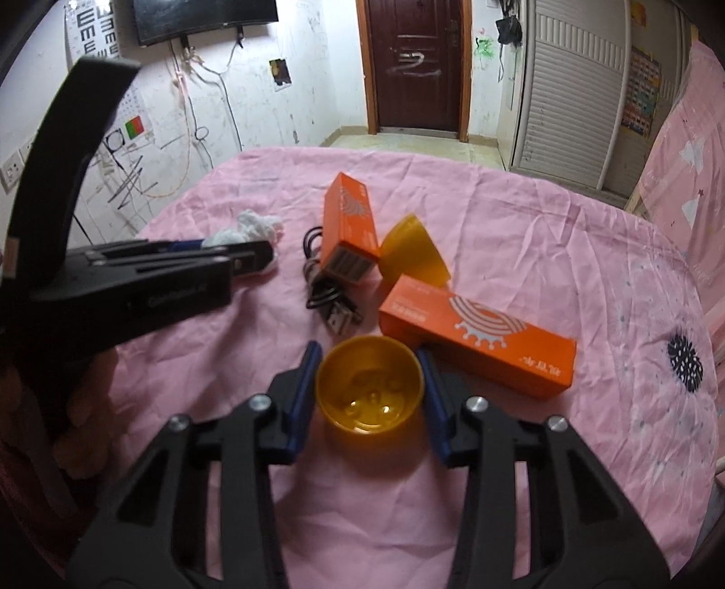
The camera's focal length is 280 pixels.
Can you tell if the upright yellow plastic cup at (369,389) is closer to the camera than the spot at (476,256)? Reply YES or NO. YES
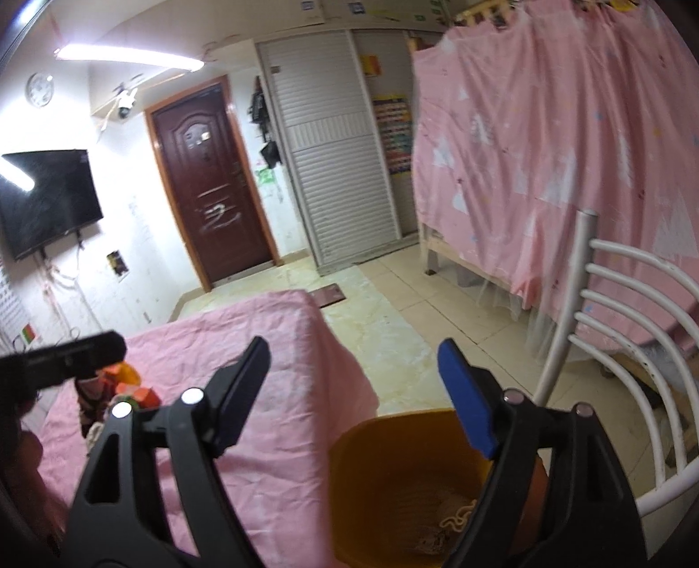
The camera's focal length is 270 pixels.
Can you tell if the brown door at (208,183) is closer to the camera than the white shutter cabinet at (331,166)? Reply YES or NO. NO
